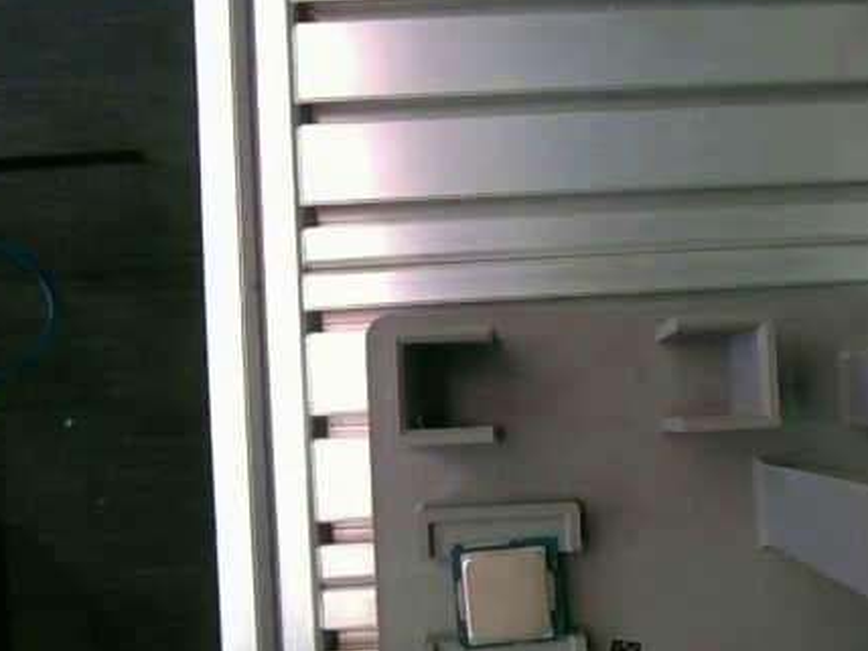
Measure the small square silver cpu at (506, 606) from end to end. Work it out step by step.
Actual span ~ 3.4 cm
Endpoints: (502, 547), (510, 642)
Apparent span = sqrt((510 - 502)**2 + (642 - 547)**2) = 95 px
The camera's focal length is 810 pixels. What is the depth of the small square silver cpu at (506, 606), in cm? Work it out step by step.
Depth = focal length * actual span / apparent span = 810 * 3.4 / 95 = 29.0 cm
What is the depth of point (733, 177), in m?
0.31
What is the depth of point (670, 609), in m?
0.30
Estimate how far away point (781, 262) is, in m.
0.31
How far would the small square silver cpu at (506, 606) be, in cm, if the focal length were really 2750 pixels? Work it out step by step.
Depth = focal length * actual span / apparent span = 2750 * 3.4 / 95 = 98.4 cm
